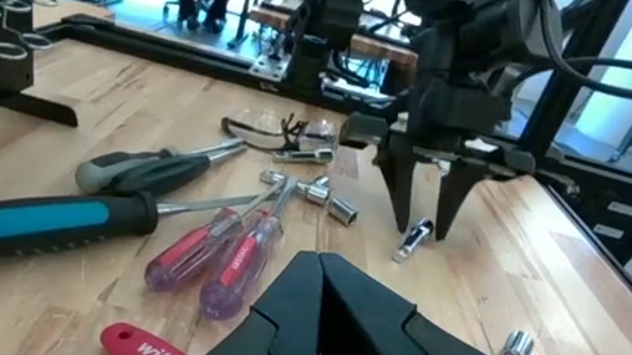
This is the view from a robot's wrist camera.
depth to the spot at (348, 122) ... 442 millimetres
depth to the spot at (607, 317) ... 441 millimetres
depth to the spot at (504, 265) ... 470 millimetres
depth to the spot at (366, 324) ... 70 millimetres
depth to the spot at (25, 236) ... 276 millimetres
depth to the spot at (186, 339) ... 284 millimetres
